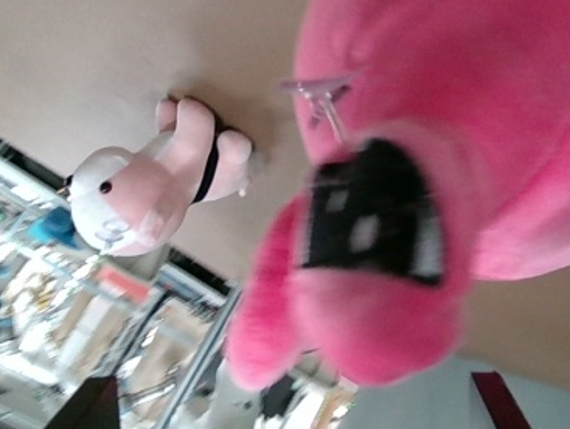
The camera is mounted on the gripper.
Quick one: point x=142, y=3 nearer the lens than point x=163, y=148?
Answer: yes
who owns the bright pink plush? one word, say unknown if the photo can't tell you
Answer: Unknown
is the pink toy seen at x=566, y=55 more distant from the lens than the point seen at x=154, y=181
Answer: no
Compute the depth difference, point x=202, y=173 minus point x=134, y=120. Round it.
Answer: -20 cm
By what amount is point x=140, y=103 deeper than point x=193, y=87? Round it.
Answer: 14 cm
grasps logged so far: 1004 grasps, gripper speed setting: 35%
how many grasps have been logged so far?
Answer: 1004 grasps have been logged so far.
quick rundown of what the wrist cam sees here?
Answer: A bright pink plush with a black patch on it fills much of the right side, and a paler pink and white plush with a black band is to the left. Both are in front of a plain tan surface. The lower left background is a cluttered area with shelving or racks, and the view is tilted and a bit blurry.
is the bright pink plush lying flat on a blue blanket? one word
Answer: No
